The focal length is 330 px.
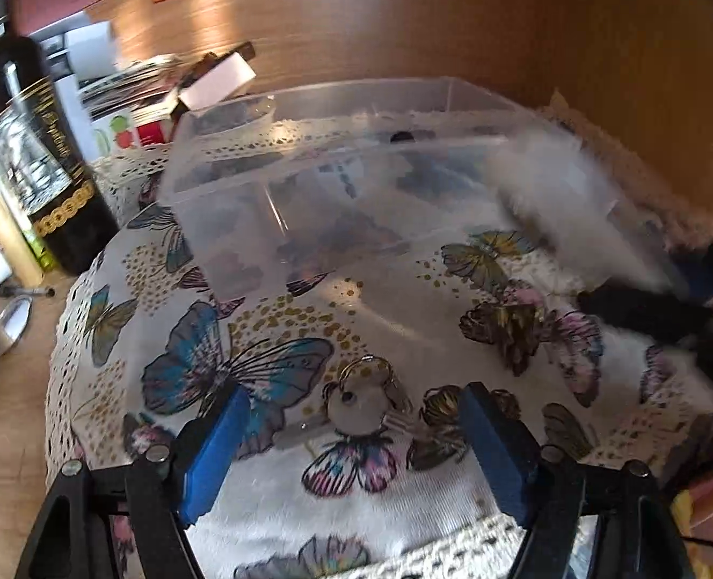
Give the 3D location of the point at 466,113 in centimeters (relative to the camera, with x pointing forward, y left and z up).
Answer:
(27.4, -10.6, 17.1)

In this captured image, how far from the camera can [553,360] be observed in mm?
145

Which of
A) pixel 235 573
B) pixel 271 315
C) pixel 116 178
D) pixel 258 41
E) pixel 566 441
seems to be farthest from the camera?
pixel 258 41

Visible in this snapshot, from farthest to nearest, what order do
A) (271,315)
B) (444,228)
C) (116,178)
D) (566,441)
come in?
(116,178), (444,228), (271,315), (566,441)

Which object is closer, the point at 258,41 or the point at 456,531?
the point at 456,531

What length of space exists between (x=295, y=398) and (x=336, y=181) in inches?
3.86

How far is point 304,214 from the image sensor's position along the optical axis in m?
0.15

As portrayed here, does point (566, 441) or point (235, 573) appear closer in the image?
point (235, 573)

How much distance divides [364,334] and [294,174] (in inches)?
3.23

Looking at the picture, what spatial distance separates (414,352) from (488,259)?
84 millimetres

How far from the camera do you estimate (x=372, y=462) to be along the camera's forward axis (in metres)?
0.12

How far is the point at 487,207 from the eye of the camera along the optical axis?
7.87 inches

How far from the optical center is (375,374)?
14.5cm

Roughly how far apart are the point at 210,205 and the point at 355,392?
0.335ft

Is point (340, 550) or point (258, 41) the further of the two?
point (258, 41)

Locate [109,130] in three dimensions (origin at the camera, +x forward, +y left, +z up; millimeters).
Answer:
(202, 214, 142)

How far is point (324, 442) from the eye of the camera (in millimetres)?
123

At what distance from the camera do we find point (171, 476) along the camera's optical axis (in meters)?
0.06

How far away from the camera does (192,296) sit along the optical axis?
176 mm

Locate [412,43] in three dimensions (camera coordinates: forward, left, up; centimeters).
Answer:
(33.9, -7.3, 32.3)

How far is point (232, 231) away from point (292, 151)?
195 mm

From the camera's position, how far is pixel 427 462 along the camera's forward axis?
4.59 inches

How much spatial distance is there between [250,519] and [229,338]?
0.290ft
